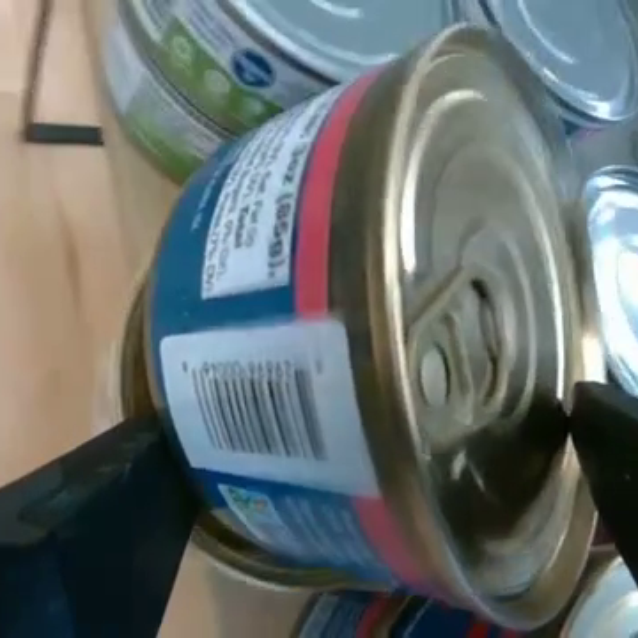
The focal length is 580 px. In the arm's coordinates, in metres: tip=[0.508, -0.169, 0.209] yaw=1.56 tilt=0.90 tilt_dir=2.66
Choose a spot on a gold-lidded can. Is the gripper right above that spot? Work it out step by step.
Gold-lidded can: pixel (365, 335)
Going straight down, the gripper lands at: (387, 419)
Offset right in the picture: about -0.029 m
Offset up in the picture: about -0.002 m
Picture right, in the arm's axes = (cos(yaw), sin(yaw)) = (cos(1.56), sin(1.56)) = (0.011, 1.000)
Picture up, in the arm's axes = (-sin(yaw), cos(yaw)) = (-1.000, 0.011)
Move = offset right * picture right + offset up * picture up = -0.029 * (0.011, 1.000) + (-0.002) * (-1.000, 0.011) = (0.002, -0.029) m
New position = tip + move = (0.508, -0.169) + (0.002, -0.029) = (0.510, -0.198) m
Distance to move = sqrt(0.002^2 + (-0.029)^2) = 0.029 m
Lined up (within 0.02 m)? 0.029 >= 0.02, so no
